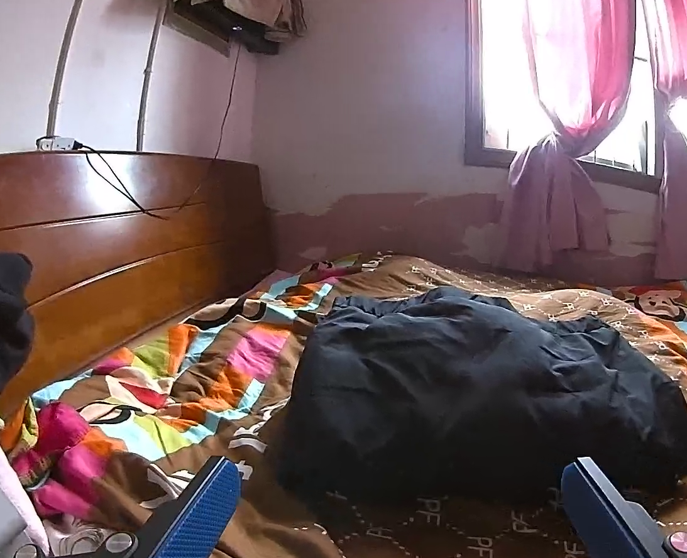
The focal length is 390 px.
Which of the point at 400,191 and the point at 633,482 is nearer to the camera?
the point at 633,482

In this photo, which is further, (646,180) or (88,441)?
(646,180)

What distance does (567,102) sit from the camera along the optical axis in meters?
1.31

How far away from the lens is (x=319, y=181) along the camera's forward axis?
1.71m

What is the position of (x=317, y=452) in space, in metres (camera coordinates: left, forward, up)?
(0.030, 0.362, -0.173)

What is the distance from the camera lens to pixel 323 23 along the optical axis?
1569 mm

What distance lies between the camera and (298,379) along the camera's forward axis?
1.455ft

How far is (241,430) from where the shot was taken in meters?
0.51

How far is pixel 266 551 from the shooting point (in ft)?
0.90

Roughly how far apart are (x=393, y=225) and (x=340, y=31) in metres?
0.99

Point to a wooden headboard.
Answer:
(93, 252)

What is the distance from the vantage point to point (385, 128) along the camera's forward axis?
1.60m

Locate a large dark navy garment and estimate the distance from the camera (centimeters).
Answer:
[471, 397], 37.3 centimeters

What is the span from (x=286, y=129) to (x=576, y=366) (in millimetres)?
1627

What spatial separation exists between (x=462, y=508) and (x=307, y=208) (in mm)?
1527

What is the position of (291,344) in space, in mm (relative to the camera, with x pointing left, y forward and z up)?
(114, 828, -138)

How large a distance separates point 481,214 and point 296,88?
1.03m

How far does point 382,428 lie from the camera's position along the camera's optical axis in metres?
0.36

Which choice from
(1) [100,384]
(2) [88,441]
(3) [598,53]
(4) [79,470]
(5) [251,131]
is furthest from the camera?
(5) [251,131]
